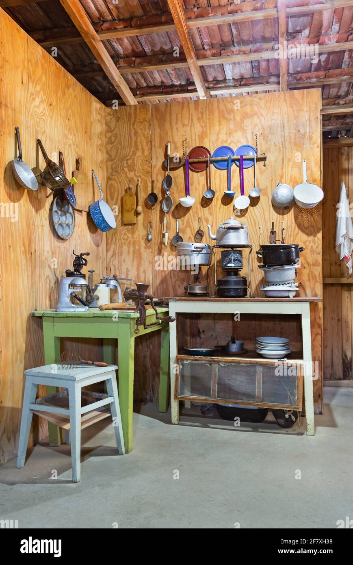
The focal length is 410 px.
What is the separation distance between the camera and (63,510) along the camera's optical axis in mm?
1895

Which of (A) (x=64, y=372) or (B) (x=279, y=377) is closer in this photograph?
(A) (x=64, y=372)

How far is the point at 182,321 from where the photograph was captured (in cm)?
375

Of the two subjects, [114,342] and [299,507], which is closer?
[299,507]

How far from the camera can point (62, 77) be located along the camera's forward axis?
324 centimetres

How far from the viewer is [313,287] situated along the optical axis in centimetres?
345

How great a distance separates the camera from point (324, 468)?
2.34m

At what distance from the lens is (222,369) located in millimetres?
2998

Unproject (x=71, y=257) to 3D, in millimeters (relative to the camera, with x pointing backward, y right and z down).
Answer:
(-3330, -851, -205)

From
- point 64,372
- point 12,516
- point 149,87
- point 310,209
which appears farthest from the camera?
point 149,87

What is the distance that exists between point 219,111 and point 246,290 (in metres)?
1.67

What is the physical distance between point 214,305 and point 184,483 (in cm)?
129

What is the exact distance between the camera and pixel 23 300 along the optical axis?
8.86ft

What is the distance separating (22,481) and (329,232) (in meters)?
3.81

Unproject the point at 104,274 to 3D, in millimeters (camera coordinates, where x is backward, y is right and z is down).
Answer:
(-3908, -687, -75)

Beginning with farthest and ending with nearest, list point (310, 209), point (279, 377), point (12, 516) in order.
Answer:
point (310, 209) → point (279, 377) → point (12, 516)

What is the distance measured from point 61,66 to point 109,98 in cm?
131

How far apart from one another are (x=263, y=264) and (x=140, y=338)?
135 centimetres

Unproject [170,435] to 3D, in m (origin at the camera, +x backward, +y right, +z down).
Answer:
(-2.91, -0.04, 1.08)

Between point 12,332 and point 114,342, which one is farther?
point 114,342

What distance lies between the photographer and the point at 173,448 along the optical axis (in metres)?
2.66

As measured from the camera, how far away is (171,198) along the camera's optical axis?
3.76m

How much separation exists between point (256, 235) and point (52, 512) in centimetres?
257
